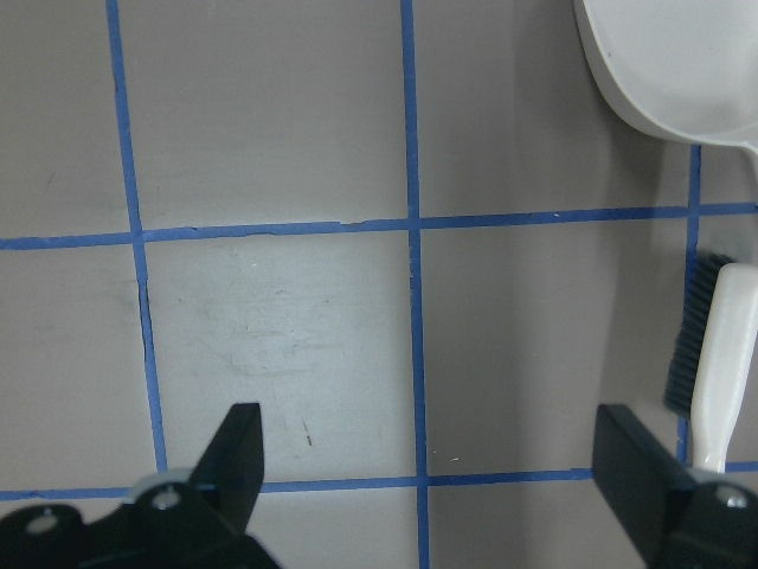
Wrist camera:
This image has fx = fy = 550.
The side-to-side move that centers the gripper on the brush handle is 25 centimetres to the right.
Relative to the camera, the brush handle sits at a depth of 43 centimetres.
